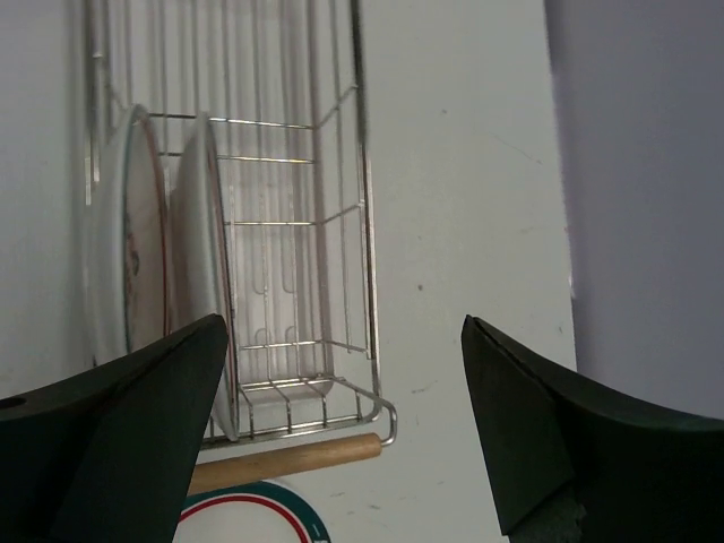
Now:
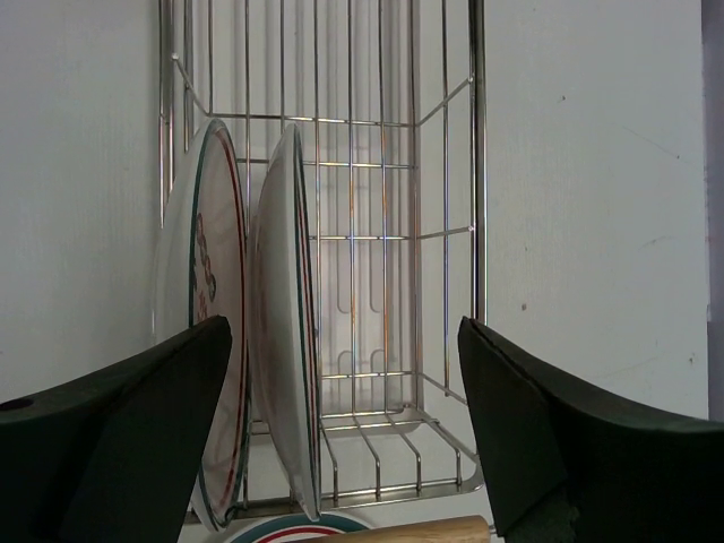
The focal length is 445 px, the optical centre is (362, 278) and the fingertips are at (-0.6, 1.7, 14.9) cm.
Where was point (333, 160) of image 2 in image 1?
[244, 155]
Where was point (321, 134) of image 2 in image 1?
[233, 132]
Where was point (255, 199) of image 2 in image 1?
[173, 189]
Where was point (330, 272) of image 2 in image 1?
[245, 255]
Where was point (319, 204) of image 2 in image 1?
[233, 193]
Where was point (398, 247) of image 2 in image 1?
[307, 233]
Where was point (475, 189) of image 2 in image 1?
[363, 175]
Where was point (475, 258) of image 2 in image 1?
[366, 237]
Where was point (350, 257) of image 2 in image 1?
[262, 242]
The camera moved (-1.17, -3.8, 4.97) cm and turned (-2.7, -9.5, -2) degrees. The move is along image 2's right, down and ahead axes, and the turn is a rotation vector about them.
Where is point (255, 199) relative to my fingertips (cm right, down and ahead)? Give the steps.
Match in image 1: (173, 189)
Lens distortion: small
Without the rotation = (173, 189) rotated by (2.7, 9.5, 2) degrees = (257, 167)
Parallax in y = 167 - 199 = -32 px
Pixels from centre = 167 - 278 = -111 px
Depth = (focal length * move down - pixels from centre * move ahead) / parallax = (445 * (-3.8) - (-111) * 4.97) / (-32) = (-1691 - (-551.67)) / (-32) = -1139.33 / (-32) = 35.6 cm
Right of the camera = (x - centre x) * depth / focal length = (255 - 362) * 35.6 / 445 = -8.6 cm
Down from the camera = (y - centre y) * depth / focal length = (199 - 278) * 35.6 / 445 = -6.3 cm
Offset = (right, down, depth) - fingertips = (-8.6, -6.3, 35.6) - (-0.6, 1.7, 14.9) = (-8.0, -8.0, 20.7) cm
Between the fingers? no
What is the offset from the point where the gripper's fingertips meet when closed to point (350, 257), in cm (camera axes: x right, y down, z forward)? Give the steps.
Match in image 1: (262, 242)
Lens distortion: small
Without the rotation = (262, 242) rotated by (2.7, 9.5, 2) degrees = (339, 220)
Parallax in y = 220 - 257 = -37 px
Pixels from centre = 220 - 278 = -58 px
Depth = (focal length * move down - pixels from centre * move ahead) / parallax = (445 * (-3.8) - (-58) * 4.97) / (-37) = (-1691 - (-288.26)) / (-37) = -1402.74 / (-37) = 37.9 cm
Right of the camera = (x - centre x) * depth / focal length = (350 - 362) * 37.9 / 445 = -1.0 cm
Down from the camera = (y - centre y) * depth / focal length = (257 - 278) * 37.9 / 445 = -1.8 cm
Offset = (right, down, depth) - fingertips = (-1.0, -1.8, 37.9) - (-0.6, 1.7, 14.9) = (-0.4, -3.5, 23.0) cm
Between the fingers? no
